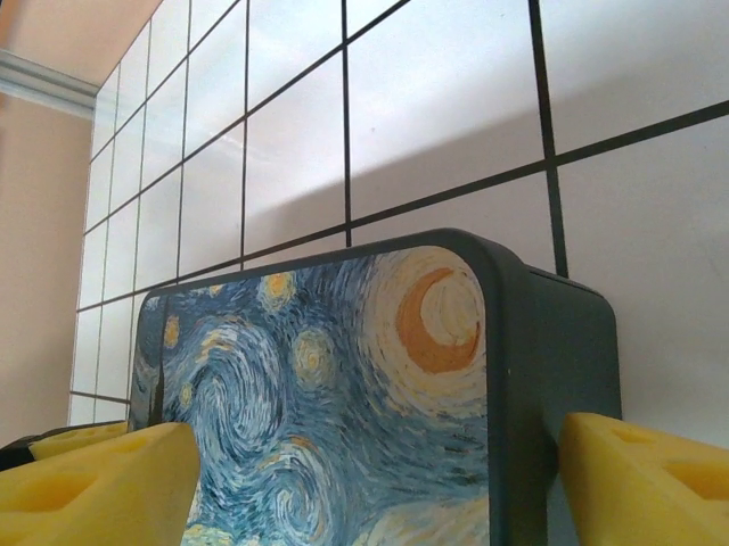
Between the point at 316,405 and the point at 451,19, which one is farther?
the point at 451,19

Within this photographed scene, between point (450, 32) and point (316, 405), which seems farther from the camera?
point (450, 32)

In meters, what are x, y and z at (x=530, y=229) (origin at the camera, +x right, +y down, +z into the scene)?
(0.057, -0.017, 0.153)

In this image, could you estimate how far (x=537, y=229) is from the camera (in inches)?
5.97

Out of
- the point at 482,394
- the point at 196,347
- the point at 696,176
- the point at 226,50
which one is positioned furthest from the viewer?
the point at 226,50

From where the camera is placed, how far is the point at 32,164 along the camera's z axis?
61.1 centimetres

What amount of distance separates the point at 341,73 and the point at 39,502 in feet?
0.73

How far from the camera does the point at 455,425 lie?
79 mm

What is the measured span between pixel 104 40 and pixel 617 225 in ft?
2.15

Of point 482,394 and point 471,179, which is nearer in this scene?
point 482,394

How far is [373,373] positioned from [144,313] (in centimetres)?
13.6

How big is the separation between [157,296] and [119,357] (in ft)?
1.01

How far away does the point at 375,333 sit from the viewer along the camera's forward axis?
96 mm

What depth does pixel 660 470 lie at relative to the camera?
6.7 cm

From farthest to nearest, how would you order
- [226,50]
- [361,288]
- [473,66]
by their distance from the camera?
[226,50] → [473,66] → [361,288]

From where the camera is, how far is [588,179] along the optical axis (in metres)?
0.14

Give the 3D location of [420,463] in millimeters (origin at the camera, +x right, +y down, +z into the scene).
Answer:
(11, 34, 83)

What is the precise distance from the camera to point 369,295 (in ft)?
0.32

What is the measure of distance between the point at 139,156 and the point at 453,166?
0.39 meters

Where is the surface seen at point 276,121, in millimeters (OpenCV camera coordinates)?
(-54, -97, 277)

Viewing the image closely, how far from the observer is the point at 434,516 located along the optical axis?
0.08 meters

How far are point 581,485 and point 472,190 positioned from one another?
0.11m

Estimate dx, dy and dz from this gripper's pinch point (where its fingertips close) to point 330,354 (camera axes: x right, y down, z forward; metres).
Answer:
(-0.010, -0.017, 0.012)

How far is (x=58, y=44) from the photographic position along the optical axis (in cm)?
57.0

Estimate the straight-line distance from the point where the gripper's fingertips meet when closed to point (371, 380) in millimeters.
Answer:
13

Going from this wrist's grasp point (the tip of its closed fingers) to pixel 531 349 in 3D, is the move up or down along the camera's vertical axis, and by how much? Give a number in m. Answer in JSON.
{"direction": "up", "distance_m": 0.021}

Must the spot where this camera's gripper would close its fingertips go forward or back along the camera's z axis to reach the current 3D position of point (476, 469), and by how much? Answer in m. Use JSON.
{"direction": "back", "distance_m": 0.018}
